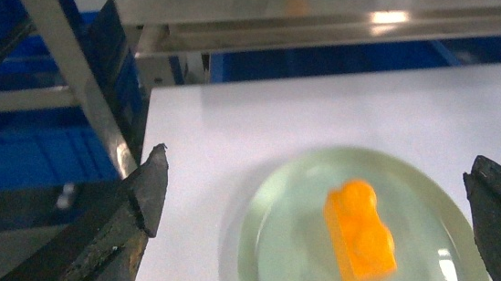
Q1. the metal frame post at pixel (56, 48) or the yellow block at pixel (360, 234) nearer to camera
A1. The yellow block

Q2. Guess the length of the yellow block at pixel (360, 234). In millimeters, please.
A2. Approx. 65 mm

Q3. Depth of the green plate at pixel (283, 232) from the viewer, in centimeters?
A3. Approx. 29.0 cm

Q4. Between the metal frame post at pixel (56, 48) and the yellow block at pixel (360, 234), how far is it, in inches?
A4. Approx. 16.0 in

